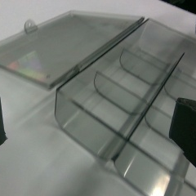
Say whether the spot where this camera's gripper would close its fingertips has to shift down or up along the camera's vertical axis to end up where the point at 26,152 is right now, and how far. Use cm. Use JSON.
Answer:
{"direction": "down", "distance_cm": 3.7}

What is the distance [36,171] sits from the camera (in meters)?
0.130

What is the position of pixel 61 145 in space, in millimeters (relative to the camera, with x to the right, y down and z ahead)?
(-31, 40, 150)

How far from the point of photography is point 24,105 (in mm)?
164

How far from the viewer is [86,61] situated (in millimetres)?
161

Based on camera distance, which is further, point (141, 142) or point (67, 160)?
point (141, 142)

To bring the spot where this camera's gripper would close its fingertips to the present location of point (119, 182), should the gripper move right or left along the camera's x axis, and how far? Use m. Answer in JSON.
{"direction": "right", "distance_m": 0.025}

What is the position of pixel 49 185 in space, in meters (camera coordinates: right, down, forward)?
(-0.036, 0.065, 0.127)

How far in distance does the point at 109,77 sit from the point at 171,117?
80mm

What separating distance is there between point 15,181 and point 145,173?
96mm

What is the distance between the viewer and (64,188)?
0.424 ft

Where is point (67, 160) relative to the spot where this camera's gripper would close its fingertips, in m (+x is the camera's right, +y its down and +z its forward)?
(-0.017, 0.044, 0.029)

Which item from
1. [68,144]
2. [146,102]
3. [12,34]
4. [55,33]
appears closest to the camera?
[68,144]

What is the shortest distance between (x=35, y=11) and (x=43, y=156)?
0.246 m

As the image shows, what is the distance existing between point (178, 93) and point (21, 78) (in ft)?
0.609

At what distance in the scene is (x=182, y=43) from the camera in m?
0.258

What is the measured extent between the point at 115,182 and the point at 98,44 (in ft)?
0.615

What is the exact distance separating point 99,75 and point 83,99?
4.6 cm

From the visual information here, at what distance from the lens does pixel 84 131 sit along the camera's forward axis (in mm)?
138

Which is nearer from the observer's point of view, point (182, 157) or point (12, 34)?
point (182, 157)

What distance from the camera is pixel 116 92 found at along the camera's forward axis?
205 millimetres

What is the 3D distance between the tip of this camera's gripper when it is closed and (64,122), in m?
0.040

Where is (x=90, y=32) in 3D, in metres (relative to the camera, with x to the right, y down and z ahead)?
(-0.013, -0.103, 0.279)

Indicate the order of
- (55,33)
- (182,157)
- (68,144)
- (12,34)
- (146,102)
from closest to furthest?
(68,144)
(182,157)
(146,102)
(12,34)
(55,33)

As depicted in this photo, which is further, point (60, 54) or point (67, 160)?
point (60, 54)

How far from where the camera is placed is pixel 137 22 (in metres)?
0.232

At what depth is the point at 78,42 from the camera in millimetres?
253
